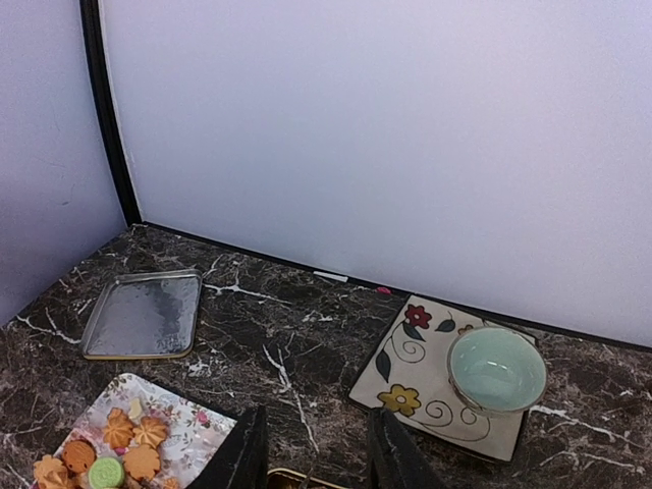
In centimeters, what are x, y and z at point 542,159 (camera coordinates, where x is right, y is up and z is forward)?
(28.7, 10.9, 37.1)

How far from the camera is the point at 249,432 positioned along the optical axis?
0.079 meters

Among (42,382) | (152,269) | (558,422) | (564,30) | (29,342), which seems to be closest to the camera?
(564,30)

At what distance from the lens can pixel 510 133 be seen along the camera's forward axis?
14.72 inches

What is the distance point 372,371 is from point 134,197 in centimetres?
66.5

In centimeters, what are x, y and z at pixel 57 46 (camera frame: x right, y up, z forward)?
(-50.6, 38.8, 47.3)

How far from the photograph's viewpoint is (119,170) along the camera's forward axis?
0.694 metres

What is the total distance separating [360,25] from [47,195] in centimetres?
64.5

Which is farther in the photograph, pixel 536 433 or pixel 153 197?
pixel 153 197

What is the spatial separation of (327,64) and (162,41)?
31.5 cm

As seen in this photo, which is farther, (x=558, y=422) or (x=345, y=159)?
(x=345, y=159)

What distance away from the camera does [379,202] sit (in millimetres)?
504

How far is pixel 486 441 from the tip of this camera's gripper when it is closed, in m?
0.324

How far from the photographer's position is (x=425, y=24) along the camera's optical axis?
1.141ft

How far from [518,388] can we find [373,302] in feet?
0.833

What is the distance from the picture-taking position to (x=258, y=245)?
2.143 ft

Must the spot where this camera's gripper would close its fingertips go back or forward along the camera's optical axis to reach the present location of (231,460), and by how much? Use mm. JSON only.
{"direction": "back", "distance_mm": 28}

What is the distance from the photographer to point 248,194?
23.55 inches

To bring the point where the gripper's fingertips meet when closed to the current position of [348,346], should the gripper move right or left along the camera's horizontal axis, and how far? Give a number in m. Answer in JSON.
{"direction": "right", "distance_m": 0.043}

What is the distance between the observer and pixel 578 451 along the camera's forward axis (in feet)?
0.929

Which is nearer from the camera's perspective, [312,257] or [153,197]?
[312,257]

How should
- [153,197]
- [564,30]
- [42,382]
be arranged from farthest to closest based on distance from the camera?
1. [153,197]
2. [42,382]
3. [564,30]

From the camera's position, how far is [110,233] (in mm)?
729

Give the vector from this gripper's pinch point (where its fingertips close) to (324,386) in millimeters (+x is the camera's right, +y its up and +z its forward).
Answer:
(9, -120, 307)

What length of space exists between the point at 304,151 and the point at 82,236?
0.534 meters

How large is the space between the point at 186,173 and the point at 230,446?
63.8 cm

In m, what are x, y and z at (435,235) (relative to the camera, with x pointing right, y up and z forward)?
(0.175, 0.014, 0.494)
